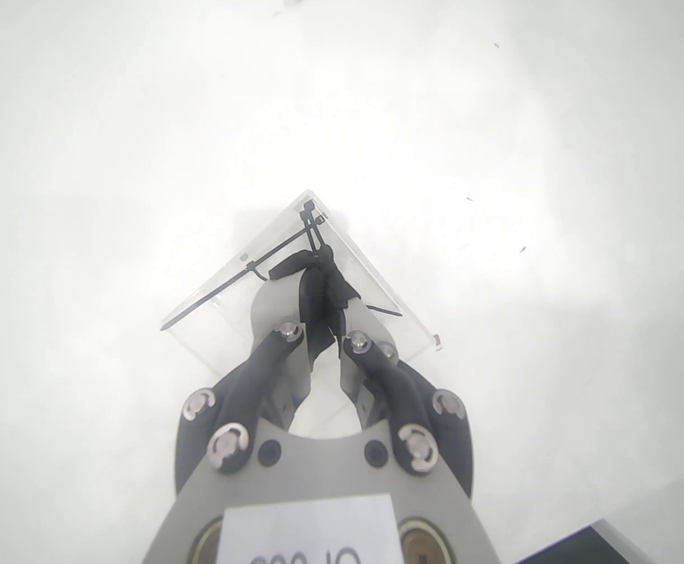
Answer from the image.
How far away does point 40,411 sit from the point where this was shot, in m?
Approx. 0.162 m
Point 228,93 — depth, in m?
Approx. 0.131 m
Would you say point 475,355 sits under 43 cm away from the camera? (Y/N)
Y
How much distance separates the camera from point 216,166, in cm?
Approx. 13.8 cm
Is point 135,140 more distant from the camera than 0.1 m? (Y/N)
Y
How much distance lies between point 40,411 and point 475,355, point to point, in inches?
Approx. 11.9 in
